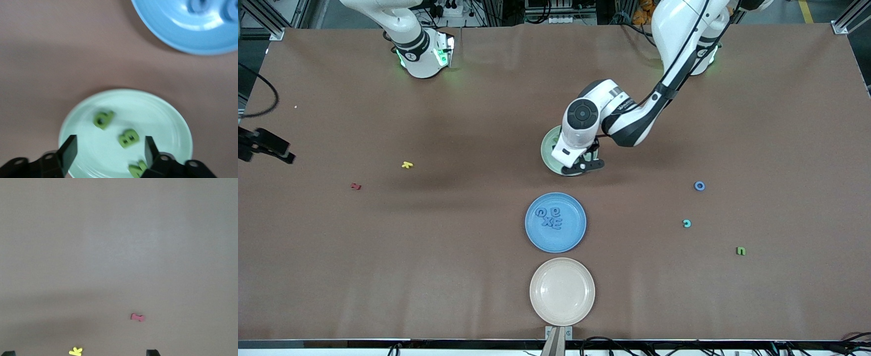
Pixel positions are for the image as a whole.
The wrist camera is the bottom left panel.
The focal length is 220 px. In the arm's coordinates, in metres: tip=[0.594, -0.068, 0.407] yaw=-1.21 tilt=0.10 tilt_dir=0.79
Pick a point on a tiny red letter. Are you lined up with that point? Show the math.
Tiny red letter: at (138, 318)
Going straight down, the gripper lands at: (97, 291)
Offset right in the picture ≈ 0.108 m
Offset up in the picture ≈ -0.071 m
Picture right, in the arm's axes = (cos(yaw), sin(yaw)) = (cos(-1.21), sin(-1.21)) = (0.353, -0.936)
Picture up, in the arm's axes = (-sin(yaw), cos(yaw)) = (0.936, 0.353)
Move = offset right × picture right + offset up × picture up = 0.108 × (0.353, -0.936) + (-0.071) × (0.936, 0.353) = (-0.028, -0.126) m
Target = tip + move = (0.594, -0.068) + (-0.028, -0.126) = (0.566, -0.194) m
Length of the move = √((-0.028)² + (-0.126)²) = 0.129 m
Lined up (within 0.02 m)? 0.129 ≥ 0.02, so no
